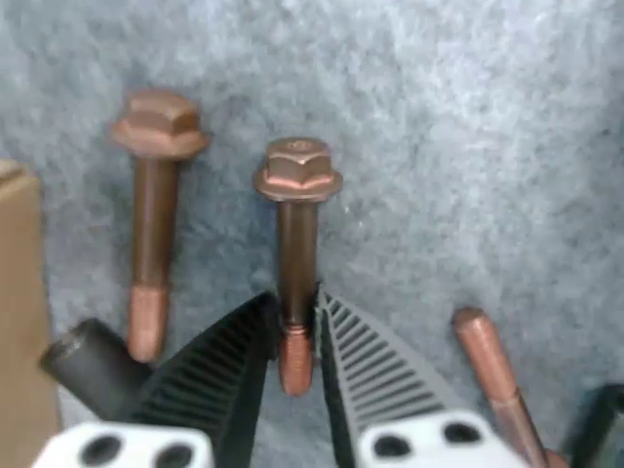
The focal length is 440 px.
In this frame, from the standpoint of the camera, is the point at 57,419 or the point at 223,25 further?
the point at 57,419

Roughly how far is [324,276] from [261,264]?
1.6cm

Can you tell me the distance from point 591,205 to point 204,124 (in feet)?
0.304

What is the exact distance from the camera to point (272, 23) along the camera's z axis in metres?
0.088

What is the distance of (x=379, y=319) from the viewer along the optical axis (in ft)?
0.396

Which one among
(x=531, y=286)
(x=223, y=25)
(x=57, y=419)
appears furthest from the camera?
(x=57, y=419)

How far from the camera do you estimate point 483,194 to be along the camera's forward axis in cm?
10.4

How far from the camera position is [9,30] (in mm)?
88

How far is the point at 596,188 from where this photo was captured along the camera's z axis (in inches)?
4.09

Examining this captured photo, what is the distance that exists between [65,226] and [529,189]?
11.1 centimetres

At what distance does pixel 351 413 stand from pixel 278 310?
0.123ft

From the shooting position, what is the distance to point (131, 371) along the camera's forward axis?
121mm

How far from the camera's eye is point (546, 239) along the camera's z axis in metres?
0.110

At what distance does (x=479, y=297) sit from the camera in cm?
11.7

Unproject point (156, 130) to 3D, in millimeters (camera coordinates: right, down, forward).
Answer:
(-31, -21, 89)

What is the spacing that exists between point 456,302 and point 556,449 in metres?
0.070

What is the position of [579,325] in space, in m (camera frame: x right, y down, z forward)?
(0.074, 0.026, 0.122)

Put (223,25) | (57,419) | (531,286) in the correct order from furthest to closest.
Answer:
(57,419) > (531,286) > (223,25)

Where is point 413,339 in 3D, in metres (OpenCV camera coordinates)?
(0.029, 0.030, 0.124)

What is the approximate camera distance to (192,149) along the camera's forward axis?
9.2cm

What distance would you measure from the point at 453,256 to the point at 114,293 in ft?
0.291

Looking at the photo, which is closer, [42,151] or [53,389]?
[42,151]

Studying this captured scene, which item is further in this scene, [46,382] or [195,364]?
[46,382]
